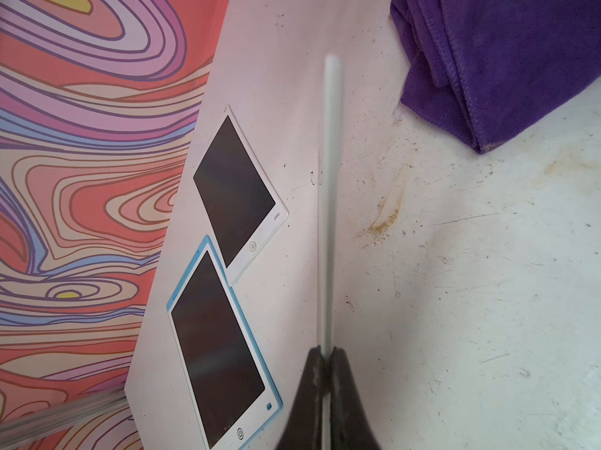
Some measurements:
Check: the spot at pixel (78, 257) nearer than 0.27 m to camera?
No
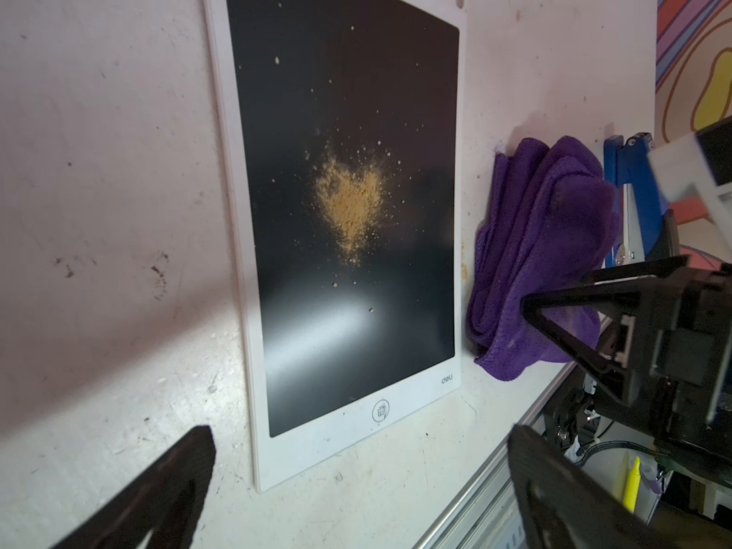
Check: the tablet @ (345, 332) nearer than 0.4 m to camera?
Yes
